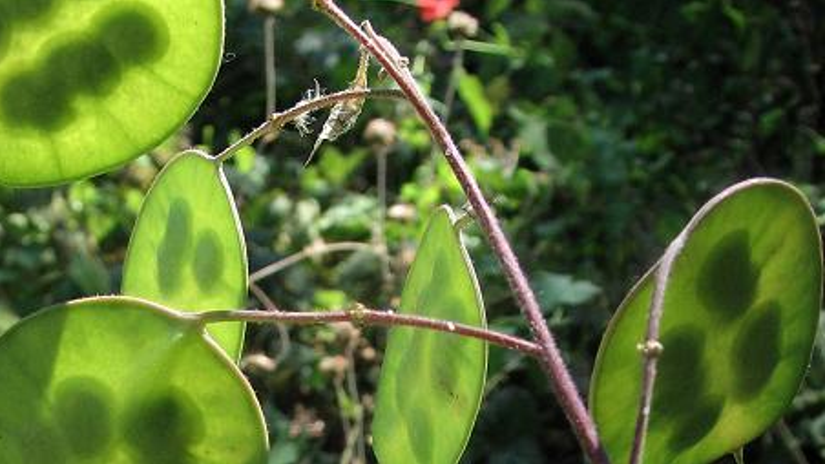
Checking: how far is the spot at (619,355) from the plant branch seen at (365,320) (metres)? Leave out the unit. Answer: 0.030
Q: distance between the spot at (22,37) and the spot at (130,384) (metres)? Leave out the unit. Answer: 0.049
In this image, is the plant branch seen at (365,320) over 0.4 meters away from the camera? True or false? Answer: False.
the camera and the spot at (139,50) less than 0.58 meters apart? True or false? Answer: True.
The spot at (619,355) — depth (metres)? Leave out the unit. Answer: 0.246
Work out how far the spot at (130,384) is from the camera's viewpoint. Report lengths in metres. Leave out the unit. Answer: 0.241
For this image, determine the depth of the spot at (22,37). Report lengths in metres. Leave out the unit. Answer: 0.259
